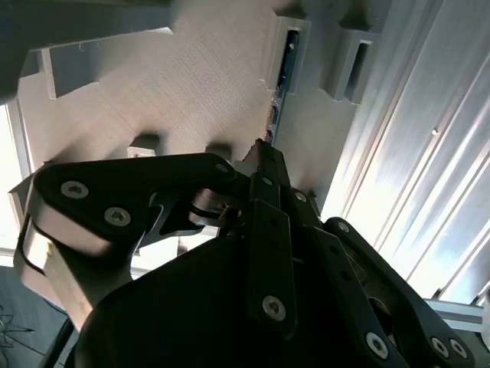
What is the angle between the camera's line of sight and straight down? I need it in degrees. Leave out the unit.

30

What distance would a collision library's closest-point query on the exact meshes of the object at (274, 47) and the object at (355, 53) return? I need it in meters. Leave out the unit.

0.019

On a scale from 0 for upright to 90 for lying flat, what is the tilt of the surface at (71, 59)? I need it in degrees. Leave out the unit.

1

